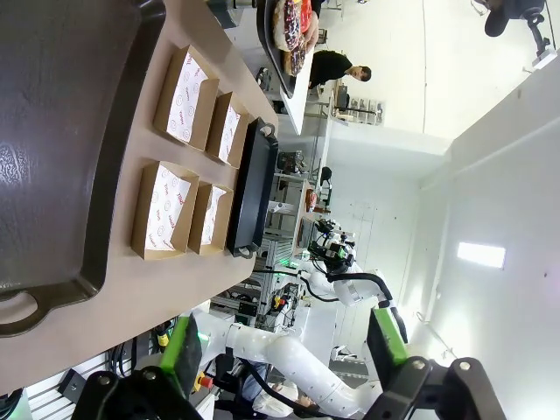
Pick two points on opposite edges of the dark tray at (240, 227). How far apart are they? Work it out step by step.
Real span ≈ 40.6 cm
Edges: (241, 256), (264, 123)
Apparent span = sqrt((264 - 241)^2 + (256 - 123)^2) = 135 px
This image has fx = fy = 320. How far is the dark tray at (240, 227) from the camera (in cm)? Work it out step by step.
Distance from the camera = focal length * real span / apparent span = 320 * 40.6 / 135 = 96.2 cm
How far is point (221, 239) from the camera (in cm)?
77.7
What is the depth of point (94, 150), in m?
0.323
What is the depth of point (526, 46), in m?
2.497
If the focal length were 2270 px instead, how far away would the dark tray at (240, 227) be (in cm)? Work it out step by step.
Distance from the camera = focal length * real span / apparent span = 2270 * 40.6 / 135 = 682.7 cm
